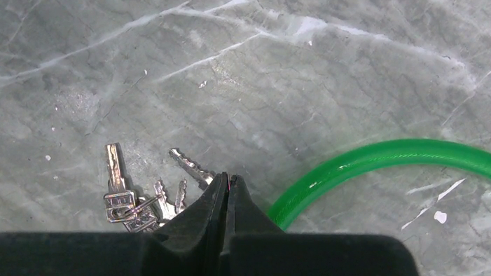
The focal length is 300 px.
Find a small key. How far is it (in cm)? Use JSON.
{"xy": [120, 199], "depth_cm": 15.9}
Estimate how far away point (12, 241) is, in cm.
3.3
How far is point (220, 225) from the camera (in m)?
0.086
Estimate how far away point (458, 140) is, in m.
0.156
